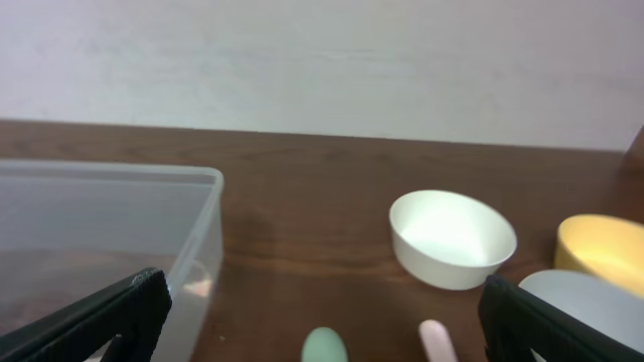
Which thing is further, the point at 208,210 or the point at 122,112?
the point at 122,112

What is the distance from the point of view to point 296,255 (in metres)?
0.342

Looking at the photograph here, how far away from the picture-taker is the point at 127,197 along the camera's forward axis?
30.9 centimetres

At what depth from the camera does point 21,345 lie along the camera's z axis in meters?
0.054

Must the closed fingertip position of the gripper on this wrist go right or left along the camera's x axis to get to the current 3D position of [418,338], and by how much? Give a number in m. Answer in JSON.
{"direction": "right", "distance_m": 0.081}

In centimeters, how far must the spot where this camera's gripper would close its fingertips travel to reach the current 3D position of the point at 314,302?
21.2

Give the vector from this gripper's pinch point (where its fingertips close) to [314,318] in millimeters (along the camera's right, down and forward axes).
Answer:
(-4, 84, 185)

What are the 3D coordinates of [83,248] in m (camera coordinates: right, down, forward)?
(-0.246, 0.072, 0.337)

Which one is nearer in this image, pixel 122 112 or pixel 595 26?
pixel 595 26

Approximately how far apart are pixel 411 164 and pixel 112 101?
54.7 cm

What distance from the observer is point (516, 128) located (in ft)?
1.904

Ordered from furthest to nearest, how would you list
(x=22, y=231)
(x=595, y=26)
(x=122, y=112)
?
1. (x=122, y=112)
2. (x=595, y=26)
3. (x=22, y=231)

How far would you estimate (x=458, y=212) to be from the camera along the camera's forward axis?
0.366 metres

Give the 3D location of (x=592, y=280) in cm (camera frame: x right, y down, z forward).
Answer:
(22.4, 8.3, 26.6)

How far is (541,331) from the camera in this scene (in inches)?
2.73

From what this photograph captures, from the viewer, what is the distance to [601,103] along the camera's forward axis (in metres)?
0.550

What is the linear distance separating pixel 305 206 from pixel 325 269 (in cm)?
10.8

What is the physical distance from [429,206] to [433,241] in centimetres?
4.0

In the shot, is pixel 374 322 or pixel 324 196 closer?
pixel 374 322

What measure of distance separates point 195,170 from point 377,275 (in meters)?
0.201

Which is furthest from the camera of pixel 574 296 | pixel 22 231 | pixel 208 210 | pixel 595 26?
pixel 595 26

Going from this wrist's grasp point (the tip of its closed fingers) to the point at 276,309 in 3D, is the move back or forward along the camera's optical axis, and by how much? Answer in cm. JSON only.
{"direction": "forward", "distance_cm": 19.0}

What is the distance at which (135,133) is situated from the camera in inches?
23.25

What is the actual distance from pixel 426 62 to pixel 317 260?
1.250ft

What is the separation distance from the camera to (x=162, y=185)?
30.3 centimetres

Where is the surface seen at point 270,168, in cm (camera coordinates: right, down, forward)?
(-7.4, -1.7, 49.6)

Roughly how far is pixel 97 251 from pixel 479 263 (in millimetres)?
396
